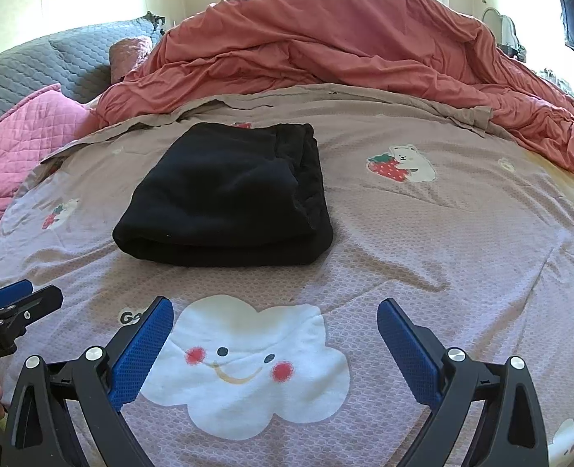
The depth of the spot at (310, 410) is 0.119 m.
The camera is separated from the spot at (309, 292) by 0.190 m.
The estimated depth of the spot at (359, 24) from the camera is 0.463 m.
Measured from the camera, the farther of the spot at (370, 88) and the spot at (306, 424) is the spot at (370, 88).
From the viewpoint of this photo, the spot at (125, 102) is 0.574 m away.
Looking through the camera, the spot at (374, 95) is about 0.465 m away.
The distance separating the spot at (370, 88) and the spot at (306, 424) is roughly 0.578 m.
